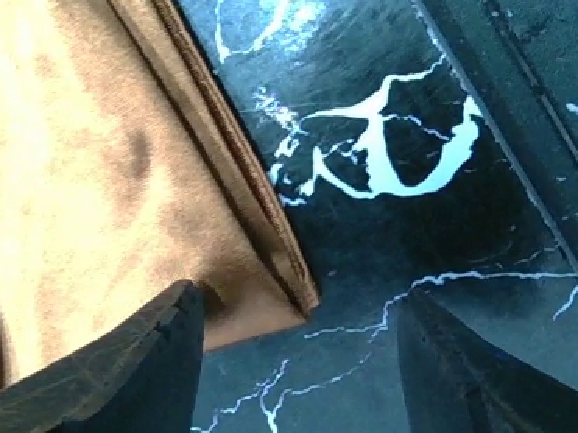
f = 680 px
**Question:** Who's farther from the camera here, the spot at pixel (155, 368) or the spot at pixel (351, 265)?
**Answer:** the spot at pixel (351, 265)

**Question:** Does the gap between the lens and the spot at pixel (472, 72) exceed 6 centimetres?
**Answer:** yes

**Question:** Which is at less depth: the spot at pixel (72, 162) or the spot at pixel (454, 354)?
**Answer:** the spot at pixel (454, 354)

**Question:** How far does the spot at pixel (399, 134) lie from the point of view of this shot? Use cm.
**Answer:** roughly 14.4 centimetres

